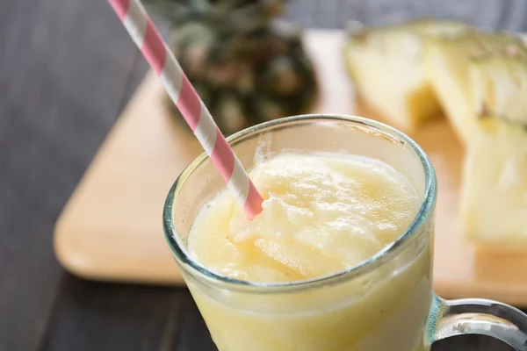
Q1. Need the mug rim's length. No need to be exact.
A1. 80 mm

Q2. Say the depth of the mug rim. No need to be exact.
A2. 292 mm

